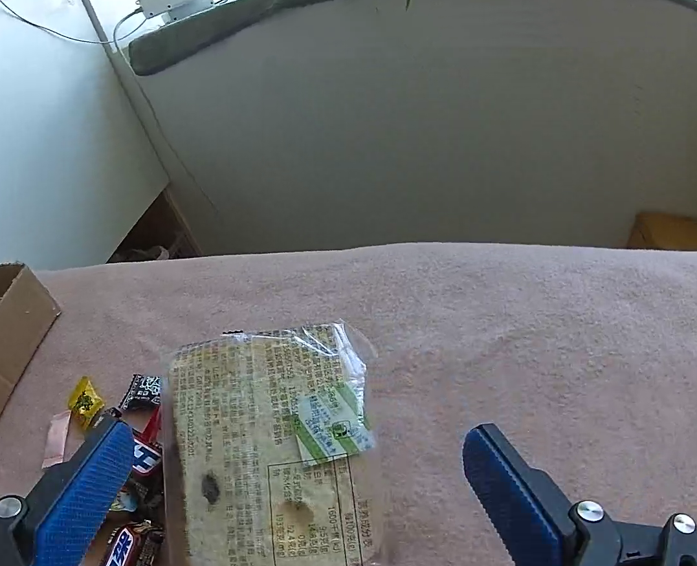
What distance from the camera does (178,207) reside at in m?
0.81

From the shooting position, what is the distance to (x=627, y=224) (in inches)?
24.94

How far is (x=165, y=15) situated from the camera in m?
0.58

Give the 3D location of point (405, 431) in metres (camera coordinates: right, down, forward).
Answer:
(0.029, 0.072, 0.185)

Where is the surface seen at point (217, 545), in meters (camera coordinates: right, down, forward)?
(-0.045, 0.095, 0.116)

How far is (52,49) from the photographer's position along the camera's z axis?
44.4cm

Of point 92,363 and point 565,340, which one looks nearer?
point 565,340

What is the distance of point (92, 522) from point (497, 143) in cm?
67.0

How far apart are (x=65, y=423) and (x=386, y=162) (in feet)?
1.95

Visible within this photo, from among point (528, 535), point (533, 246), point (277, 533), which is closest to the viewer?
point (528, 535)

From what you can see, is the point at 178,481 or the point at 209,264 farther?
the point at 209,264

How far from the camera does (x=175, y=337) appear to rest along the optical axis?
262mm

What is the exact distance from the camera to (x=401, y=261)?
269mm

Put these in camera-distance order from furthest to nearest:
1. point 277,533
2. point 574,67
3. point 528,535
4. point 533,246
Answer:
1. point 574,67
2. point 533,246
3. point 277,533
4. point 528,535

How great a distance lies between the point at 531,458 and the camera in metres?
0.16

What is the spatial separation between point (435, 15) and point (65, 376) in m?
0.62

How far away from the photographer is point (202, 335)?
25.9 centimetres

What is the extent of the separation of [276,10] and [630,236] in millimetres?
749

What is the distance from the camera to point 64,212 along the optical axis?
51.9 cm

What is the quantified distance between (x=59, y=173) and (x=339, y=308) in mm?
554

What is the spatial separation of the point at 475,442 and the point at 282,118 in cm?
63.5

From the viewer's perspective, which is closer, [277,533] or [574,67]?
[277,533]

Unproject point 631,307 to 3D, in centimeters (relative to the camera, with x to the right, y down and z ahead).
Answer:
(17.9, 1.1, 20.4)
